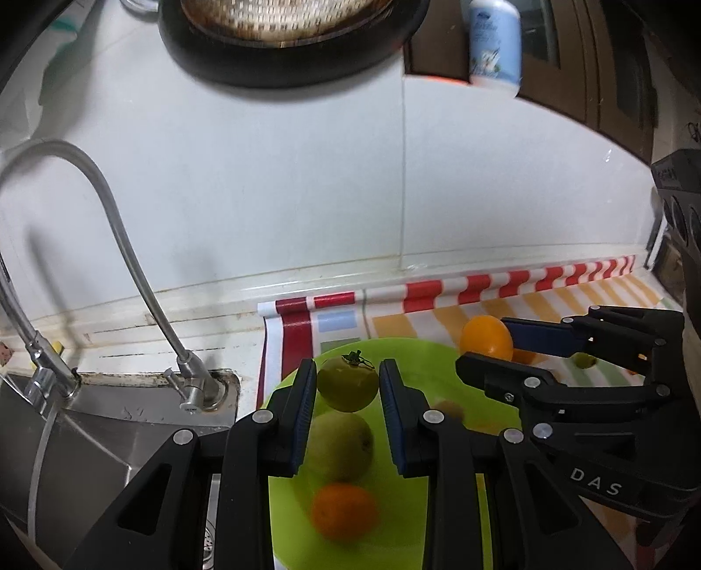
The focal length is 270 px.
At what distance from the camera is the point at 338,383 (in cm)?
11.5

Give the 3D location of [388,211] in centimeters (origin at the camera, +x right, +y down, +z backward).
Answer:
(4.0, -8.4, -25.1)

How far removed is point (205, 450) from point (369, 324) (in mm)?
235

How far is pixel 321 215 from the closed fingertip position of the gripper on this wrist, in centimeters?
16.1

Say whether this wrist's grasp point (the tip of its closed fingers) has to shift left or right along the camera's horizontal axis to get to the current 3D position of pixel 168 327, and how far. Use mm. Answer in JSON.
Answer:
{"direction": "left", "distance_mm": 142}

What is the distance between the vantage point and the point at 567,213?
0.890 feet

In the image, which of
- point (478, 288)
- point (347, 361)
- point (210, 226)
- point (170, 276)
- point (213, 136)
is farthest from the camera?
point (478, 288)

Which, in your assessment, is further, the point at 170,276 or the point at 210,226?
the point at 170,276

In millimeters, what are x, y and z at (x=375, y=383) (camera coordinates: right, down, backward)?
(13, 39, -120)

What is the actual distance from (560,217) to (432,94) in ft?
0.814

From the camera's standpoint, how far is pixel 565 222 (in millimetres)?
280

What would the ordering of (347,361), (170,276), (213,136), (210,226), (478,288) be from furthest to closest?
(478,288) → (170,276) → (210,226) → (213,136) → (347,361)

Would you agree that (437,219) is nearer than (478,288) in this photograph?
Yes

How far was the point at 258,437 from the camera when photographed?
2.64 inches

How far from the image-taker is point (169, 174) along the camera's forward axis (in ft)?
0.623

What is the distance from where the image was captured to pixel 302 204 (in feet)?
0.768

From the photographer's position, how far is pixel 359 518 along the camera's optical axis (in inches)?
4.36

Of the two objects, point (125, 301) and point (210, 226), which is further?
point (125, 301)

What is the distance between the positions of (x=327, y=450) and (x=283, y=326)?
6.83 inches

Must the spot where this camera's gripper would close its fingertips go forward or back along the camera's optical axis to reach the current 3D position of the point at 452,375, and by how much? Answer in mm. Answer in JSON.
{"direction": "forward", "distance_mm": 83}

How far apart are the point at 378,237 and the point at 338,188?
66mm

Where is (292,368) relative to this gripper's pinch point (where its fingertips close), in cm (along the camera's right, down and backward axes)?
(-5.2, 3.2, -11.8)

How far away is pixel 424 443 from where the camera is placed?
70 millimetres

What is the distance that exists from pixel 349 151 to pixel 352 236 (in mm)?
85

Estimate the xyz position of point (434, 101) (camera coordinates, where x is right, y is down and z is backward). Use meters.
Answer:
(0.078, -0.176, -0.185)

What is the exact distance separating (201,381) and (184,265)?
0.407 ft

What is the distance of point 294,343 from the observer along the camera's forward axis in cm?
27.4
